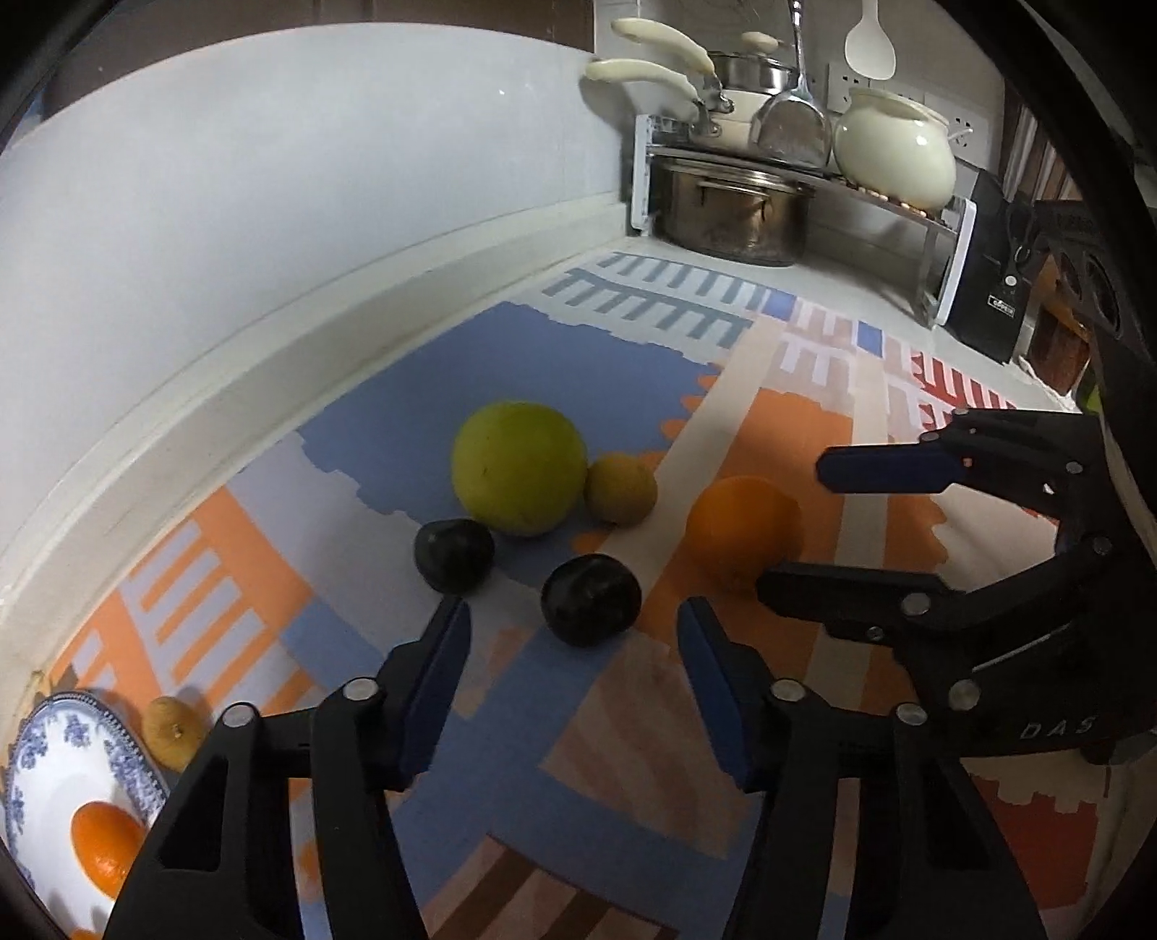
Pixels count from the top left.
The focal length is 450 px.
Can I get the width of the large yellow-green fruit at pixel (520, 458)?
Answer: 4.7 centimetres.
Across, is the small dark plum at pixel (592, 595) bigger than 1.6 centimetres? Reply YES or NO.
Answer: YES.
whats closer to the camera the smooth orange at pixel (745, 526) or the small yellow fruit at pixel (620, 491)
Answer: The smooth orange.
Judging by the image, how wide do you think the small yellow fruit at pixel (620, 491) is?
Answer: 2.8 centimetres.
